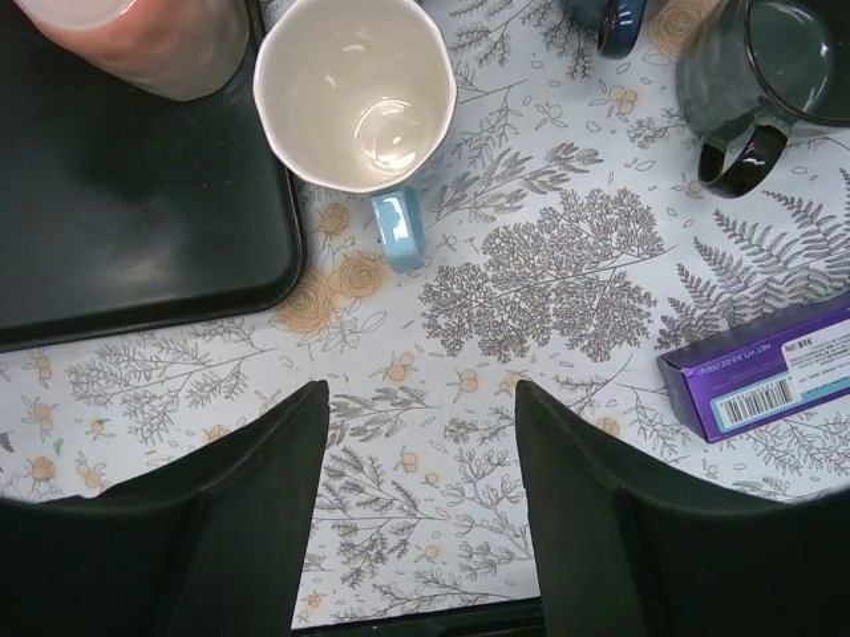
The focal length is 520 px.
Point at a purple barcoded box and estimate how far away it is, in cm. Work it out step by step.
Location: (784, 372)
Opposite edges: (751, 321), (785, 416)
Span in pixels = √((785 − 751)² + (416 − 321)²) = 101 px
Real span ≈ 5.6 cm
Depth = focal length × real span ÷ span in pixels = 520 × 5.6 ÷ 101 = 28.8 cm
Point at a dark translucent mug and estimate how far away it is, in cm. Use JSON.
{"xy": [777, 67], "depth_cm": 28.8}
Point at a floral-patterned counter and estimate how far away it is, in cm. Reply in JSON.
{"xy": [558, 279], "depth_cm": 32.4}
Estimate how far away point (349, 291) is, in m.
0.34
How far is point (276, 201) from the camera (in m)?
0.33
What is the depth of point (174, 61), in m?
0.27
